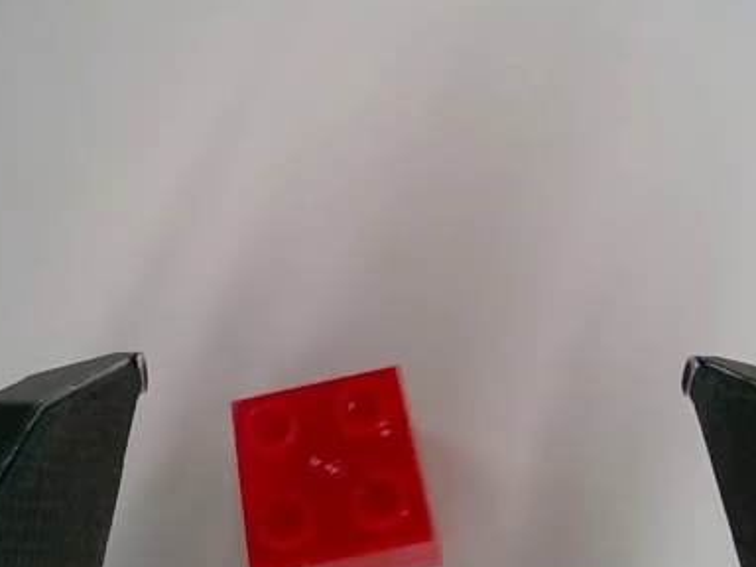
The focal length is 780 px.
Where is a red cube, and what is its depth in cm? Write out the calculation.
Location: (335, 475)
Edge pixels: (241, 505), (419, 465)
Apparent size = √((419 - 241)² + (505 - 465)²) = 182 px
Physical size ≈ 3.0 cm
Depth = focal length · physical size / apparent size = 780 · 3.0 / 182 = 12.9 cm
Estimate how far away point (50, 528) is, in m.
0.073
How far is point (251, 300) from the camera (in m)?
0.186
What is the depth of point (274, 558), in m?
0.125
